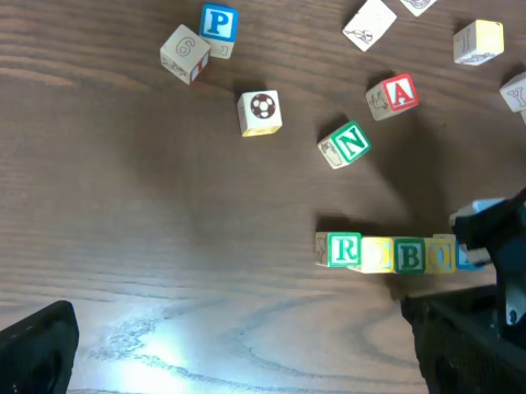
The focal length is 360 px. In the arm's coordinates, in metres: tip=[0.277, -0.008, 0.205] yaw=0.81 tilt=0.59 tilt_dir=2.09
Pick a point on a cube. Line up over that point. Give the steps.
Cube: at (224, 23)
Spot straight below the gripper: (194, 262)
Offset right in the image ≈ 0.018 m
Offset up in the image ≈ 0.198 m
Image right, in the arm's axes = (cos(yaw), sin(yaw)) = (cos(0.81), sin(0.81)) = (0.689, 0.724)
Image up, in the arm's axes = (-sin(yaw), cos(yaw)) = (-0.724, 0.689)
Move = offset right · image right + offset up · image up = 0.018 · (0.689, 0.724) + 0.198 · (-0.724, 0.689) = (-0.131, 0.149) m
Goal = tip + move = (0.277, -0.008) + (-0.131, 0.149) = (0.146, 0.141) m
Length of the move = √((-0.131)² + 0.149²) = 0.198 m
Lined up already (within 0.02 m)? 0.198 ≥ 0.02, so no
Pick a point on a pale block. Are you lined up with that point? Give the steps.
Pale block: at (258, 103)
Spot straight below the gripper: (194, 262)
Offset right in the image ≈ 0.048 m
Offset up in the image ≈ 0.133 m
Image right, in the arm's axes = (cos(yaw), sin(yaw)) = (cos(0.81), sin(0.81)) = (0.689, 0.724)
Image up, in the arm's axes = (-sin(yaw), cos(yaw)) = (-0.724, 0.689)
Move = offset right · image right + offset up · image up = 0.048 · (0.689, 0.724) + 0.133 · (-0.724, 0.689) = (-0.063, 0.126) m
Goal = tip + move = (0.277, -0.008) + (-0.063, 0.126) = (0.214, 0.118) m
Length of the move = √((-0.063)² + 0.126²) = 0.141 m
Lined up (within 0.02 m)? 0.141 ≥ 0.02, so no
